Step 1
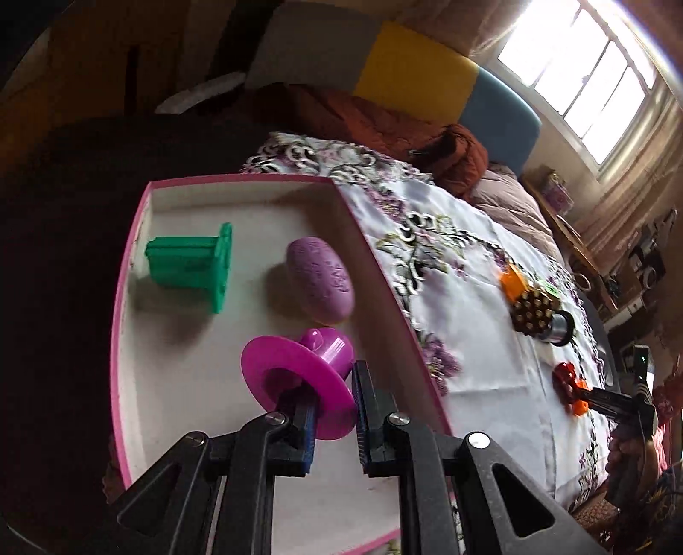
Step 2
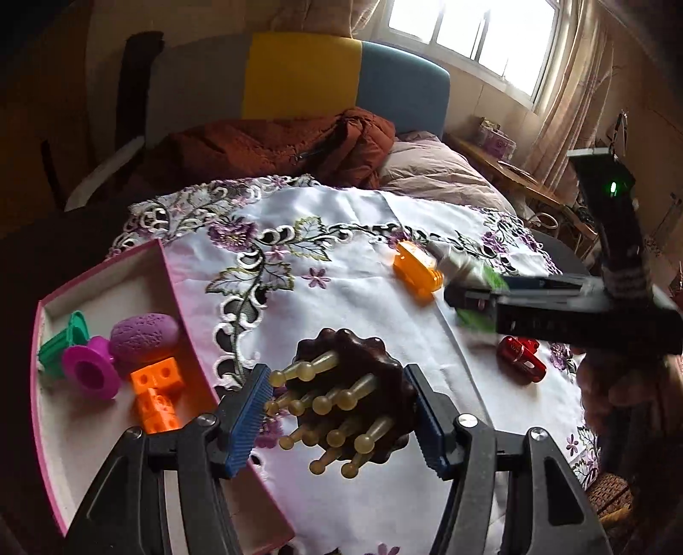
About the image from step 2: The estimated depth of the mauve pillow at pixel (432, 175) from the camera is 57.8 cm.
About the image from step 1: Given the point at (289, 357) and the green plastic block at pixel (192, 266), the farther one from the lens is the green plastic block at pixel (192, 266).
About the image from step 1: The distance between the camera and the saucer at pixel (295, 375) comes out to 9.2 cm.
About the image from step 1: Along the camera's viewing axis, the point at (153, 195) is 18.5 cm out.
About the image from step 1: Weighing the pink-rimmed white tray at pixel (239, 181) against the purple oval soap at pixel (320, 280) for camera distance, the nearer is the purple oval soap.
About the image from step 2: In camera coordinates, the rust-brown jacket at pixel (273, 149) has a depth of 56.9 cm.
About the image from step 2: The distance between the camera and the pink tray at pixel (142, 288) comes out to 22.4 cm.
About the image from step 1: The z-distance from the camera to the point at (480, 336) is 24.6 cm.
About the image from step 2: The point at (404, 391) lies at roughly 8.8 cm from the camera.
